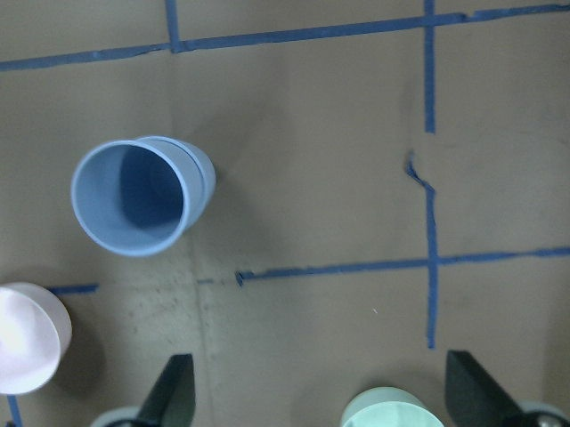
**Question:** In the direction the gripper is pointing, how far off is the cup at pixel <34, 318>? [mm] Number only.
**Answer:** 285

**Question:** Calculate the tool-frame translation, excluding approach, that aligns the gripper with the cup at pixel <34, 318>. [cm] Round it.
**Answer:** left: 29, then down: 8

